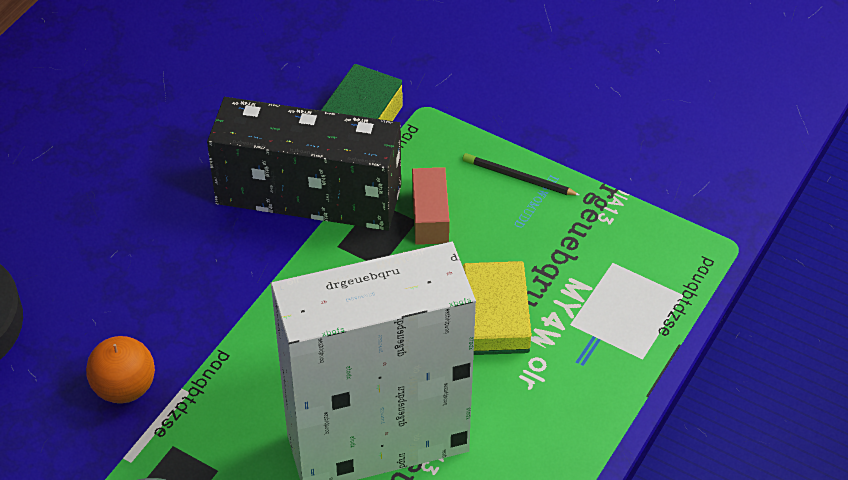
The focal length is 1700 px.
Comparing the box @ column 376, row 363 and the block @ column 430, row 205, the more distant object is the block.
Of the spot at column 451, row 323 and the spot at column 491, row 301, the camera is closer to the spot at column 451, row 323.
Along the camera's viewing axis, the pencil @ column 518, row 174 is 1.73 metres out.
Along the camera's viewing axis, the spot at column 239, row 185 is 1.68 metres out.
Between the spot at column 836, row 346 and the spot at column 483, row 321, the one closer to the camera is the spot at column 483, row 321.
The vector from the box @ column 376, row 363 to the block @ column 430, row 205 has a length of 0.32 metres.
